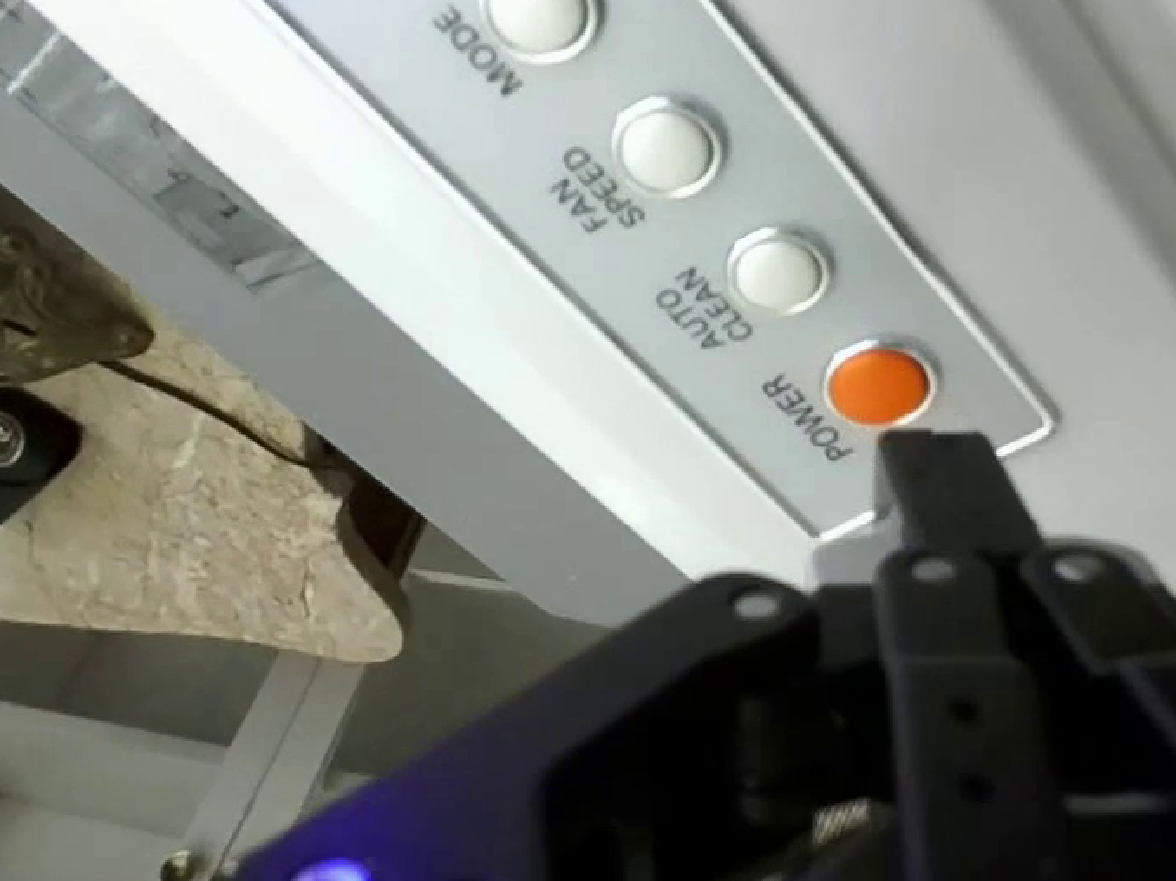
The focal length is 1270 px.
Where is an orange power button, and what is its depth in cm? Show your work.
Position in the image: (878, 385)
Edges: (827, 373), (933, 399)
Apparent size = √((933 - 827)² + (399 - 373)²) = 109 px
True size ≈ 1.7 cm
Depth = focal length · true size / apparent size = 1270 · 1.7 / 109 = 19.8 cm
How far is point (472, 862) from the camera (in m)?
0.09
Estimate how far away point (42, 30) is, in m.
0.22
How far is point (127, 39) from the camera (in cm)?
17.1
